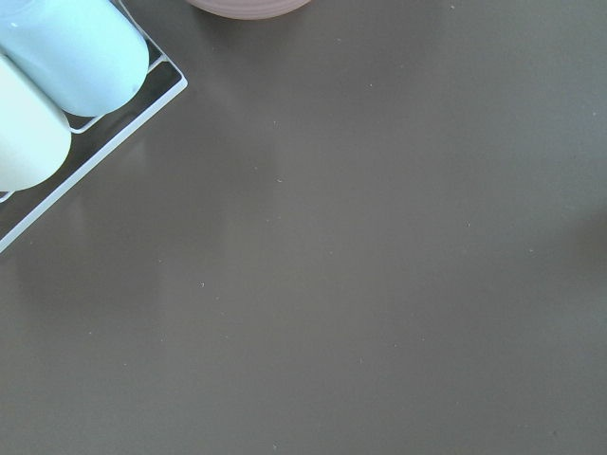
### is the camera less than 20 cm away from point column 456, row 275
Nope.

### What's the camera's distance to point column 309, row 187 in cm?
34.1 cm.

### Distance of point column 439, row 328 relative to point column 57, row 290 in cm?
29.3 cm.

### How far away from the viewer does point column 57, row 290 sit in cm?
33.2 cm.

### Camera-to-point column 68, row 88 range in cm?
25.2 cm.

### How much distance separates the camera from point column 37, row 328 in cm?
33.0 cm.

